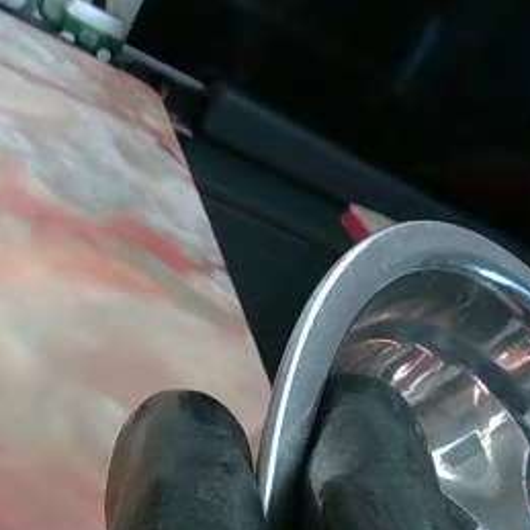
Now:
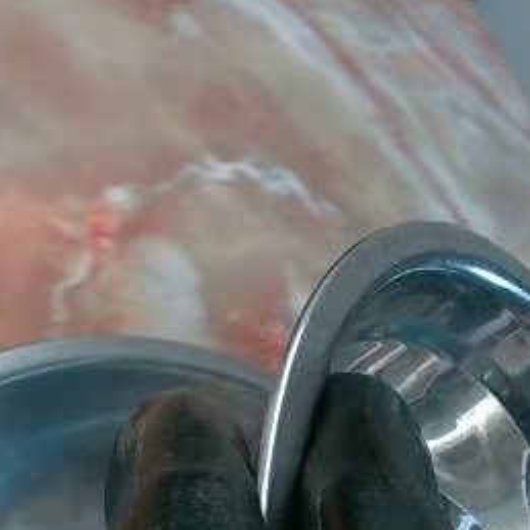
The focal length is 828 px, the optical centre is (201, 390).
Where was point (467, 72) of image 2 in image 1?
hidden
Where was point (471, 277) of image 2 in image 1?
on the gripper
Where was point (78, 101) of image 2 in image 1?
hidden
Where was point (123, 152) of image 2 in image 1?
hidden
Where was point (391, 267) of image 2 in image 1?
on the gripper
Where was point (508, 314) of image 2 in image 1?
on the gripper
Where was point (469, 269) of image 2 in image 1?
on the gripper
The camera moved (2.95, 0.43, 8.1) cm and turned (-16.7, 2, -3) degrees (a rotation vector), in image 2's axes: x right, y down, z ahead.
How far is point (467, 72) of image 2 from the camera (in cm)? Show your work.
Match in image 1: hidden, so can't triangulate
Estimated depth ≈ 59.5 cm
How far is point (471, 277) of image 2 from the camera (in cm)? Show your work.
Match in image 1: it moves with the camera, so can't triangulate
Estimated depth ≈ 14.5 cm
